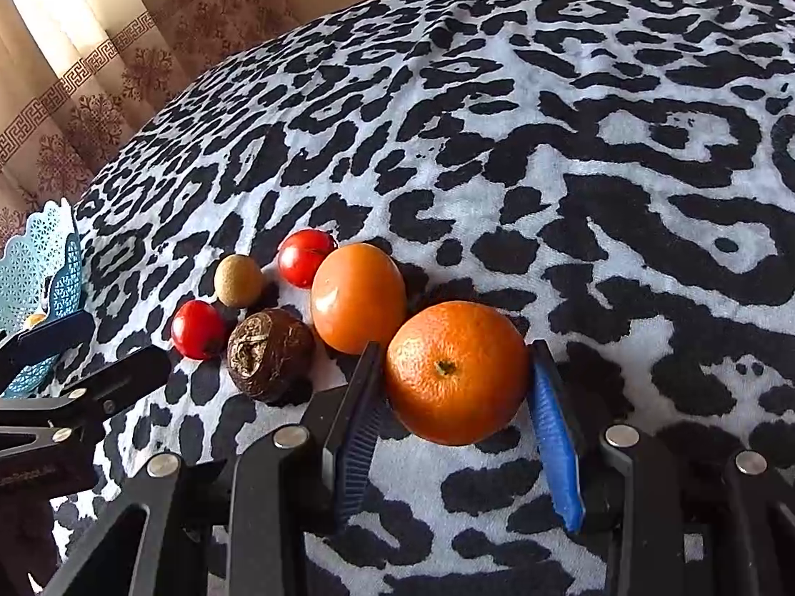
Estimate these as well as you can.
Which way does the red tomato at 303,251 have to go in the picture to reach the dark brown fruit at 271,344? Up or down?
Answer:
down
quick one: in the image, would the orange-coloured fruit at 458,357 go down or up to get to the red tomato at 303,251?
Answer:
up
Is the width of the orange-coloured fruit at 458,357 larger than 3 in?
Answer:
No
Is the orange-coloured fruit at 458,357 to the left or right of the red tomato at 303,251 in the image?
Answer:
right
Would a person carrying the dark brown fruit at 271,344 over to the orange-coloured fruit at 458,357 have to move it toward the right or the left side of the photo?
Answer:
right
